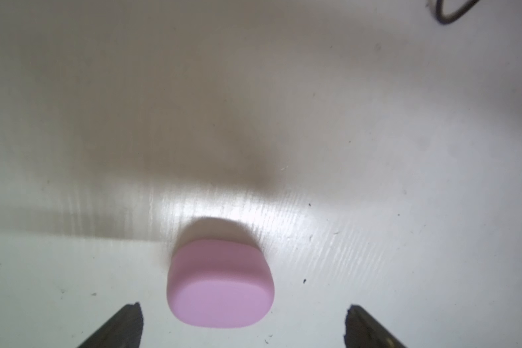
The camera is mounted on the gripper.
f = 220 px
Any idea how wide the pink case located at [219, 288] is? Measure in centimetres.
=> About 5.4 cm
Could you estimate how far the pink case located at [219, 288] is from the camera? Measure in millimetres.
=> About 108 mm
